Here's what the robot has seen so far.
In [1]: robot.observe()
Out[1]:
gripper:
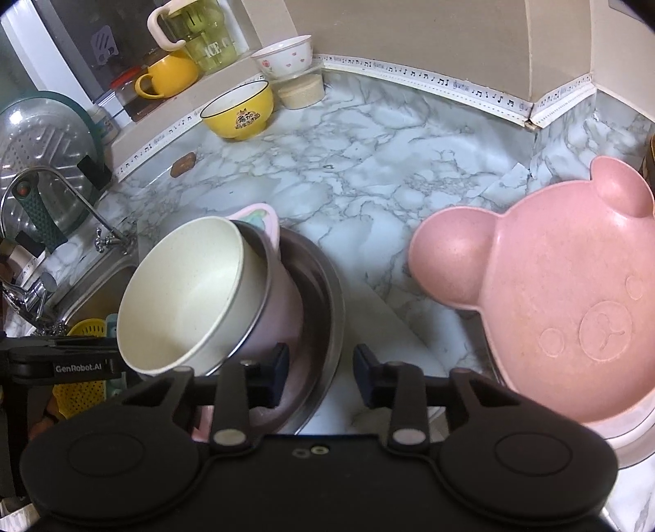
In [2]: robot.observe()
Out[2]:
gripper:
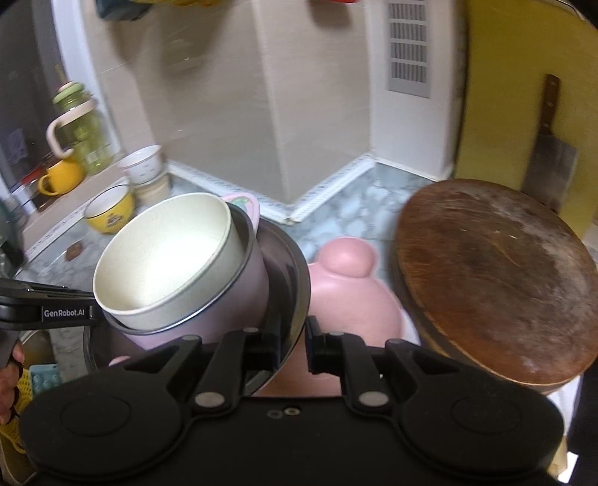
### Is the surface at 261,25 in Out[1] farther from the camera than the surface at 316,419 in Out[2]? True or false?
True.

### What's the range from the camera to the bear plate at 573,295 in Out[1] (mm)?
Roughly 156 mm.

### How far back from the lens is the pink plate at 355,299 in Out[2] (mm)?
Roughly 311 mm.

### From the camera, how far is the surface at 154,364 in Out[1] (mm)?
Roughly 170 mm.

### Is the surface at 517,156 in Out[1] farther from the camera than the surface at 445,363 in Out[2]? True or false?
True.

